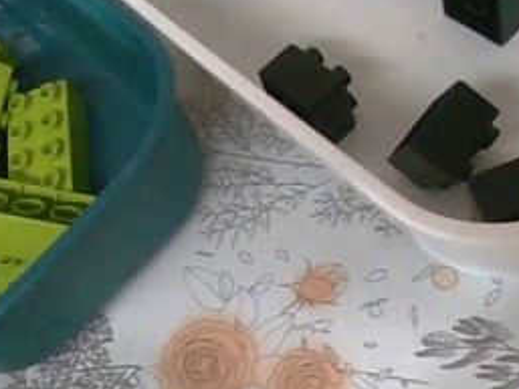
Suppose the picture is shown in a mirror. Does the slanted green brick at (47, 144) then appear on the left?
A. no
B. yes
A. no
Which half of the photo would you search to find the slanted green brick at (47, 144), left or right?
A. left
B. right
A. left
